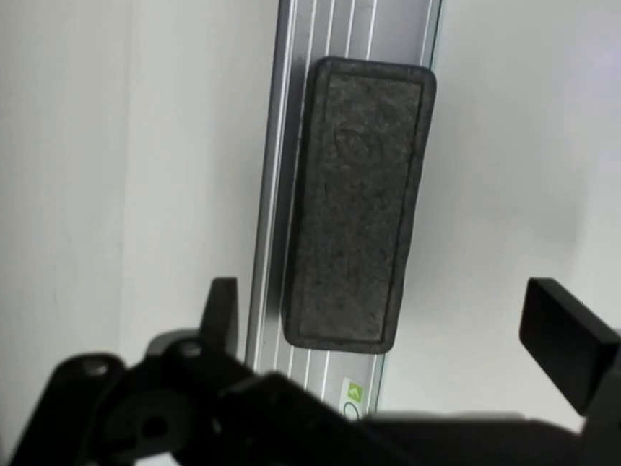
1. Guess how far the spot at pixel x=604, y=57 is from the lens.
Looks like 23.1 centimeters.
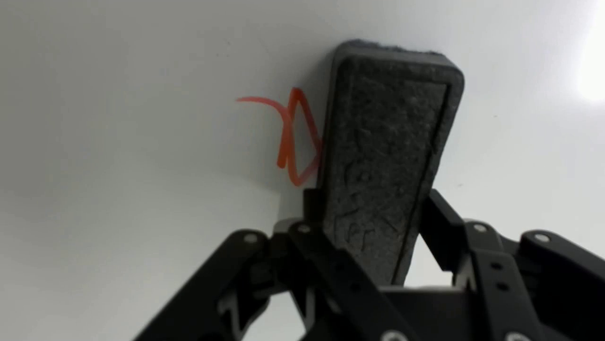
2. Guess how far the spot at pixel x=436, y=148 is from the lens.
Looks like 15.0 centimeters.
